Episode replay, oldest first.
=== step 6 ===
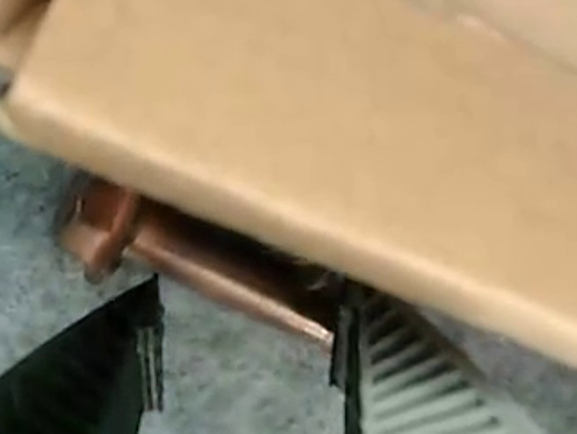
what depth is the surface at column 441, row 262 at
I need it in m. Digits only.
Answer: 0.075
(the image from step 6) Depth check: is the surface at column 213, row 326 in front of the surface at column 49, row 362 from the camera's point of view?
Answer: no
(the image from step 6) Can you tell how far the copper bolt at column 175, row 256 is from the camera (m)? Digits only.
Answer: 0.121
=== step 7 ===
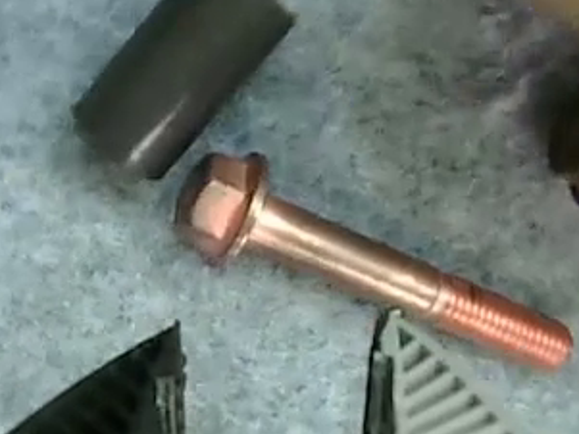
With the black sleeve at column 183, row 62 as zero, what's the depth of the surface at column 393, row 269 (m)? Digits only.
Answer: 0.023
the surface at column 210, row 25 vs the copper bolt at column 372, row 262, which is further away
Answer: copper bolt at column 372, row 262
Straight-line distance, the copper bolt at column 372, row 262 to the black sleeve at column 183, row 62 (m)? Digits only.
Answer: 0.048
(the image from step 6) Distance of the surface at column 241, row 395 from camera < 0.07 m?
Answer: no
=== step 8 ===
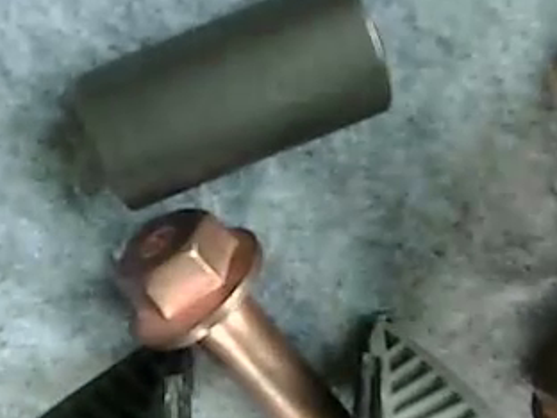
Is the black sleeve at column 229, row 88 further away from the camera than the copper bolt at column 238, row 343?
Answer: no
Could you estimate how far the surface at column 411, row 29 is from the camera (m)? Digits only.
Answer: 0.106
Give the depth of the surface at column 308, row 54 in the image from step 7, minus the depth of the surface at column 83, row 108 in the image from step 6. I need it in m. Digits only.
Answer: 0.077
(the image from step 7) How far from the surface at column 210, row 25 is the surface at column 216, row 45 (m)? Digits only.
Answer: 0.003
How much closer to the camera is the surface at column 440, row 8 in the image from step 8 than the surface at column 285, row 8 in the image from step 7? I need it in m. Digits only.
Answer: 0.022
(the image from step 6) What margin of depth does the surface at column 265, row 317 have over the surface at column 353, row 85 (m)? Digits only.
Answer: 0.040
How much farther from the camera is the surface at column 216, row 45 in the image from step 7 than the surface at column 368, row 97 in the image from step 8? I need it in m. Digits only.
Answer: 0.033
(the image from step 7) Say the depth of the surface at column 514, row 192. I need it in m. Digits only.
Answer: 0.153
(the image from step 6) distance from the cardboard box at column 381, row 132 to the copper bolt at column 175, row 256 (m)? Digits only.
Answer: 0.048
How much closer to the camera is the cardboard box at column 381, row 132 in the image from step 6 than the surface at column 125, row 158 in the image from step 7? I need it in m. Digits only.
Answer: 0.045
